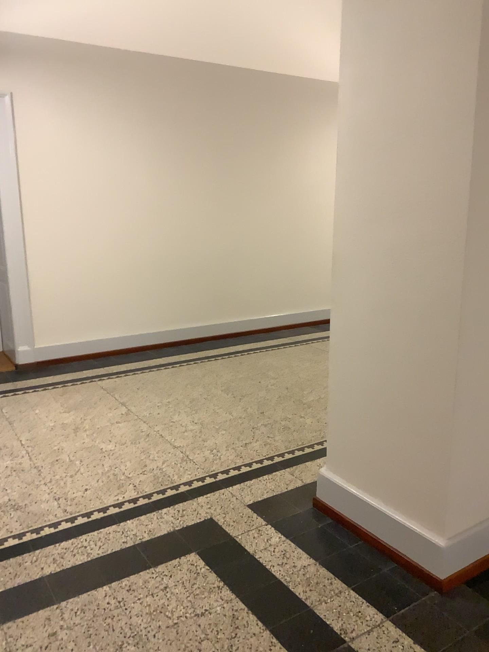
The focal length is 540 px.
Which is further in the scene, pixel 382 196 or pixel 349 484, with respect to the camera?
pixel 349 484

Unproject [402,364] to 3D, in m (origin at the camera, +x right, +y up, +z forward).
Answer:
(0.65, -0.19, 2.23)

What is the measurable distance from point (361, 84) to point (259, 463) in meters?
2.12

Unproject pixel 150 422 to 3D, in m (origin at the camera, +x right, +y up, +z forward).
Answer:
(-0.66, -0.74, 3.87)

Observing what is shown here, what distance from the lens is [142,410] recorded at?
4.11m

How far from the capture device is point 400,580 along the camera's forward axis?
2217 mm

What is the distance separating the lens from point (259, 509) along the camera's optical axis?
2746mm

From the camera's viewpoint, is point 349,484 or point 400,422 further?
point 349,484

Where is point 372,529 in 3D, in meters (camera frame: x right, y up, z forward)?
(0.58, -0.95, 2.44)

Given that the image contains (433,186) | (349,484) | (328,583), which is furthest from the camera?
(349,484)

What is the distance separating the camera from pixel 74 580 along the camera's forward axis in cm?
221

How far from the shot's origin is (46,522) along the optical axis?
8.61 ft

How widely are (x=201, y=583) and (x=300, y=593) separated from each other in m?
0.40

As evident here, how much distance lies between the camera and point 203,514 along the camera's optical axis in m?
2.70

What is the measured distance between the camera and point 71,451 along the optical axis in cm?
340

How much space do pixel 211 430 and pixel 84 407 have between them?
42.6 inches

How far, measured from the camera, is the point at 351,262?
7.87 ft

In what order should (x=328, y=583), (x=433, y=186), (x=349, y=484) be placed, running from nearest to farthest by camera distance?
(x=433, y=186)
(x=328, y=583)
(x=349, y=484)

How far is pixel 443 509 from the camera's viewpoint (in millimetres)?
2176

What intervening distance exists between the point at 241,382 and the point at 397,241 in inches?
111

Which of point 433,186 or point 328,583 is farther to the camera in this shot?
point 328,583

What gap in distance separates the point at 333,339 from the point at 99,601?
1469 millimetres

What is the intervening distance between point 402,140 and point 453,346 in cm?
81
